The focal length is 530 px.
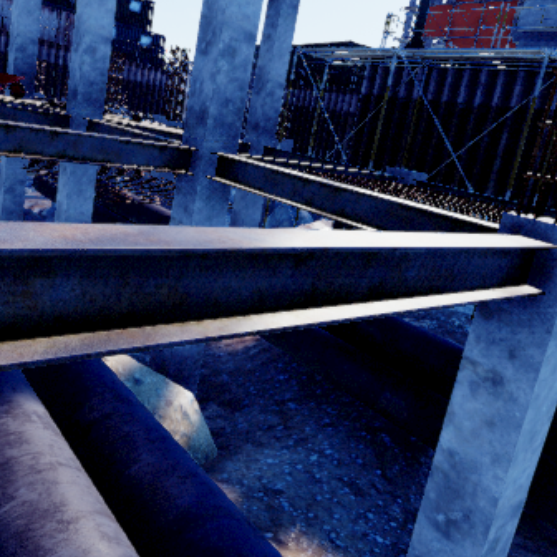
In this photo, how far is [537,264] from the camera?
163 inches

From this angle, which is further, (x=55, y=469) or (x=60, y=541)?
(x=55, y=469)

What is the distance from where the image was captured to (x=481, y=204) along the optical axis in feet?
28.8

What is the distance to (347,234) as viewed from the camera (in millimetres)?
2761

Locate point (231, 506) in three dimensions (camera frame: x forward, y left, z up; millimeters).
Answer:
(3990, 359, -1646)

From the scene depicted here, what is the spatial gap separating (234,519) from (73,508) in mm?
1145

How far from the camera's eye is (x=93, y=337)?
6.06ft

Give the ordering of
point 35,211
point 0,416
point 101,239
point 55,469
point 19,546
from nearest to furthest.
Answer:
point 101,239 < point 19,546 < point 55,469 < point 0,416 < point 35,211

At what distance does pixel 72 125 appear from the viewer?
432 inches

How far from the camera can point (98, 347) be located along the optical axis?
1.79 metres

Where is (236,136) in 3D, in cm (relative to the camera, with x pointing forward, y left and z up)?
(767, 64, 211)

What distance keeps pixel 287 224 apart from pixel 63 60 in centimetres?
2211

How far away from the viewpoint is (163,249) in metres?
1.78

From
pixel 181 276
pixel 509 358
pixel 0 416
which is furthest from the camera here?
pixel 509 358

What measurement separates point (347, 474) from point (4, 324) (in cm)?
654

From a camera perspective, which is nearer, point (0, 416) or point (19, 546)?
point (19, 546)

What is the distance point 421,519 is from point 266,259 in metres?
3.78

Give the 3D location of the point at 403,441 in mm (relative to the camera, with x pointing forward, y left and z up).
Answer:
(8094, -1814, -2365)

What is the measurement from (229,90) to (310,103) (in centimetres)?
2379

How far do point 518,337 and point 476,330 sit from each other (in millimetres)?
339

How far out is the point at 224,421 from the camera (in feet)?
31.5

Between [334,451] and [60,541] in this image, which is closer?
[60,541]

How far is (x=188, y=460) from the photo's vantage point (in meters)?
4.38
